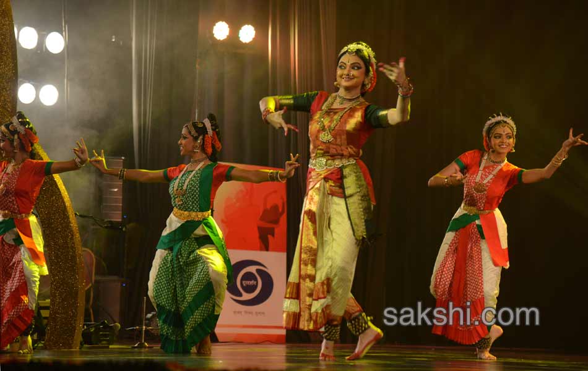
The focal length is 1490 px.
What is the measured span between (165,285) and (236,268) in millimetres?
4423

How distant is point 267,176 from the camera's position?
919 centimetres

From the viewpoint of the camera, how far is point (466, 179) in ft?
34.8

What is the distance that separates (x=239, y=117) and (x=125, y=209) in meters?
1.69

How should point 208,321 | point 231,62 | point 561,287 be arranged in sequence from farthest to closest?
point 231,62 > point 561,287 > point 208,321

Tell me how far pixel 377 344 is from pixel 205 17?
441cm

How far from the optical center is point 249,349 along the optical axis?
38.0ft

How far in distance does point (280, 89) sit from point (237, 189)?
1993mm

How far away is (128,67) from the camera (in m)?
16.8

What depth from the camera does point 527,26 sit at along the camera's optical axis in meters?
13.8

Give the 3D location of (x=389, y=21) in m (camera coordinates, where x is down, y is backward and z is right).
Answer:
(-1.67, -15.10, 0.97)

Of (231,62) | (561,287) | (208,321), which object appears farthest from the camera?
(231,62)

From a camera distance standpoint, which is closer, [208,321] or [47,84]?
[208,321]

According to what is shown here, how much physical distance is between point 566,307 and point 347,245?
567 cm

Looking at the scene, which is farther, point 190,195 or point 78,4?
point 78,4

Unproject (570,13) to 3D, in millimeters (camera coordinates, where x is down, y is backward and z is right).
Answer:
(-1561, -13469, 2502)

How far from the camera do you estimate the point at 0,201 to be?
917 centimetres

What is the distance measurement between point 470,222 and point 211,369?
195 inches

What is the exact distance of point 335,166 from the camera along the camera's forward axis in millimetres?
8164

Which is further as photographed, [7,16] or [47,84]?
[47,84]

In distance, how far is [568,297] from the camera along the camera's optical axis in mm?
13184

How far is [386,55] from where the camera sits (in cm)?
1500

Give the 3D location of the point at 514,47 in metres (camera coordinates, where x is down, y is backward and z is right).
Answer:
(-1.29, -13.95, 2.07)
